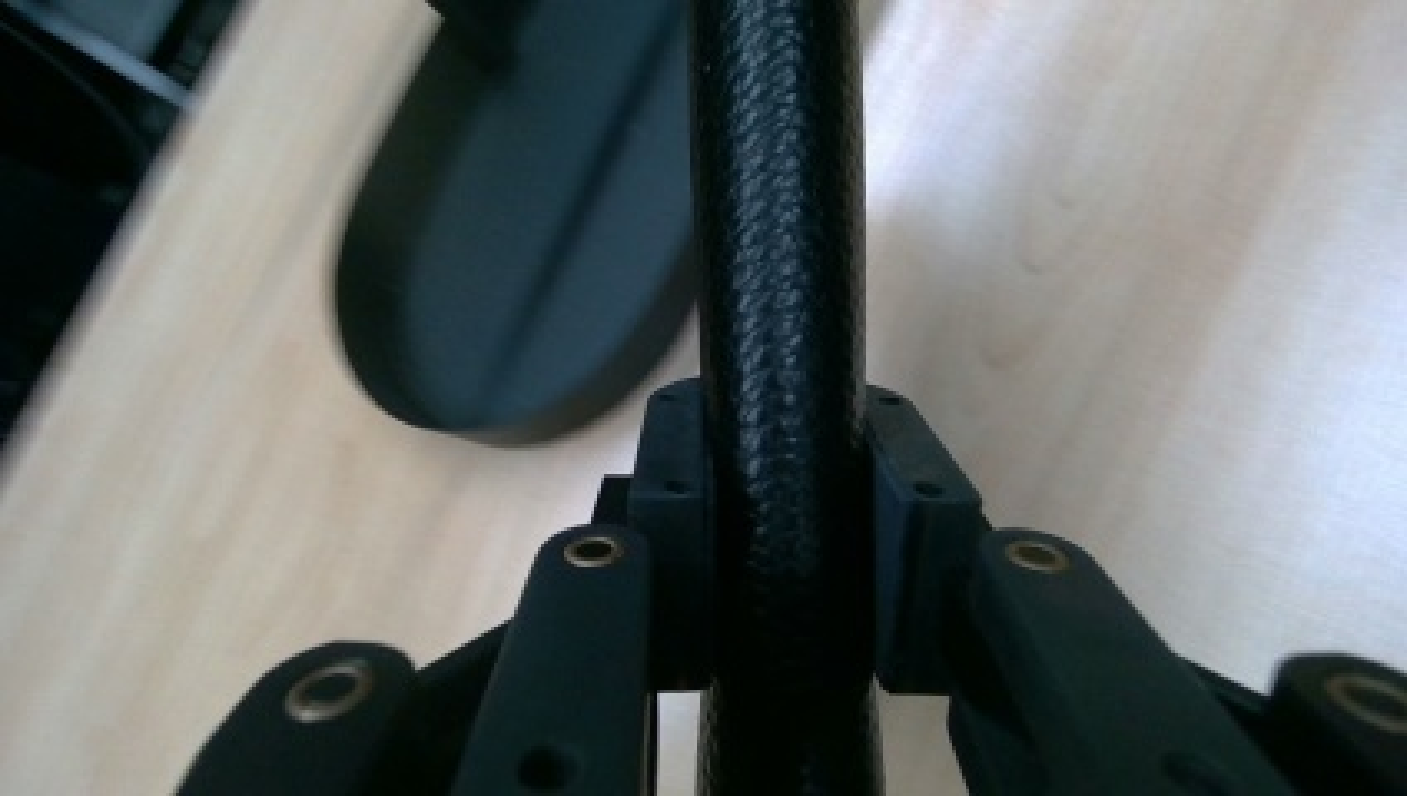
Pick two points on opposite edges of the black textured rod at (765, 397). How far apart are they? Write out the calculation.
Actual size ≈ 2.0 cm
Opposite edges: (709, 399), (865, 396)
Size in pixels = √((865 - 709)² + (399 - 396)²) = 156 px
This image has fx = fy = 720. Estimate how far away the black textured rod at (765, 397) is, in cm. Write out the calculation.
Depth = focal length · actual size / size in pixels = 720 · 2.0 / 156 = 9.2 cm
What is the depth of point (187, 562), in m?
0.320
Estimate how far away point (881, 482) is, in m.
0.087
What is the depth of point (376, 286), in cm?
28.9
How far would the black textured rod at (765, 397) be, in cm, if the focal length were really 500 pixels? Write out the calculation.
Depth = focal length · actual size / size in pixels = 500 · 2.0 / 156 = 6.4 cm
